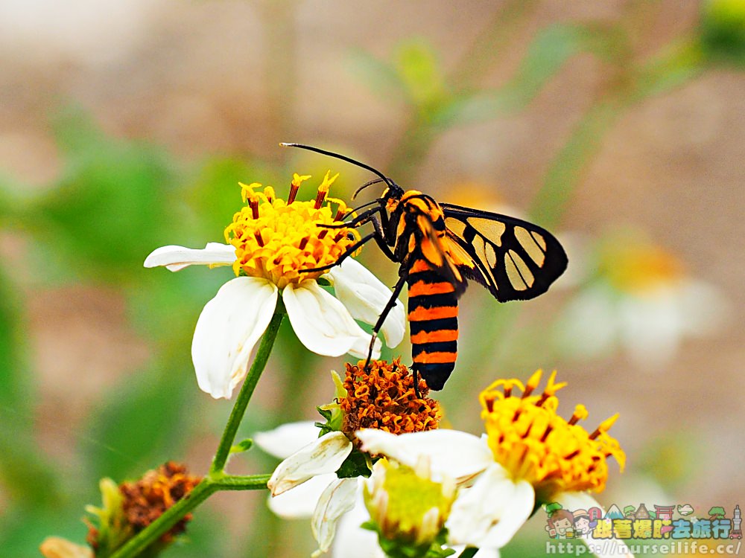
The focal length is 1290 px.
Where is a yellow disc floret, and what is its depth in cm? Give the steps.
Position in the image: (545, 439)
Edges: (481, 394), (606, 479)
Apparent span = sqrt((606 - 481)**2 + (479 - 394)**2) = 151 px
Real span ~ 1.1 cm
Depth = focal length * real span / apparent span = 1290 * 1.1 / 151 = 9.4 cm
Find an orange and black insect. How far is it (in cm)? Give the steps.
Position in the image: (449, 262)
Edges: (284, 143), (532, 297)
Apparent span = sqrt((532 - 284)**2 + (297 - 143)**2) = 292 px
Real span ~ 2.4 cm
Depth = focal length * real span / apparent span = 1290 * 2.4 / 292 = 10.6 cm
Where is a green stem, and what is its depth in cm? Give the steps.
Position in the image: (246, 393)
Edges: (212, 473), (282, 308)
Apparent span = sqrt((282 - 212)**2 + (473 - 308)**2) = 179 px
Real span ~ 1.3 cm
Depth = focal length * real span / apparent span = 1290 * 1.3 / 179 = 9.4 cm
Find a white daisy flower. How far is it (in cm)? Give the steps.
Position in the image: (281, 271)
Edges: (205, 305), (363, 267)
Apparent span = sqrt((363 - 205)**2 + (305 - 267)**2) = 163 px
Real span ~ 1.3 cm
Depth = focal length * real span / apparent span = 1290 * 1.3 / 163 = 10.3 cm
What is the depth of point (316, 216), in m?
0.106
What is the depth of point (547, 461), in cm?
9.6
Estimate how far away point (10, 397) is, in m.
0.150
